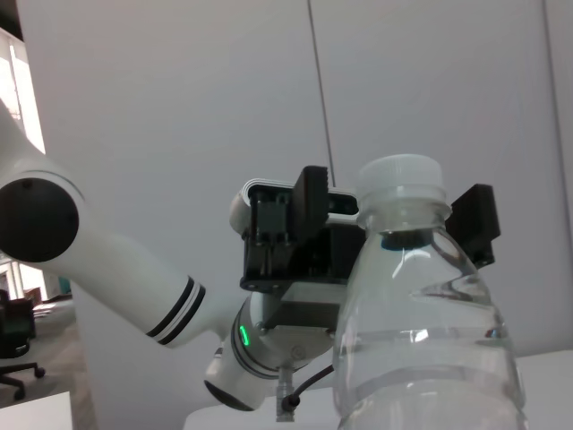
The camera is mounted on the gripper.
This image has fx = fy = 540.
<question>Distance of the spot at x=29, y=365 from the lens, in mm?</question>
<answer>It's roughly 2987 mm from the lens.</answer>
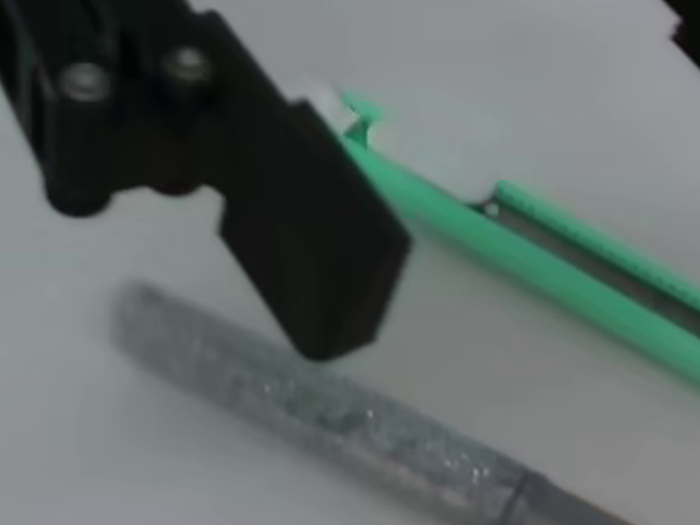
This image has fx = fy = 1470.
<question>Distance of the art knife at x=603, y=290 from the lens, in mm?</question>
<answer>It's roughly 282 mm from the lens.</answer>
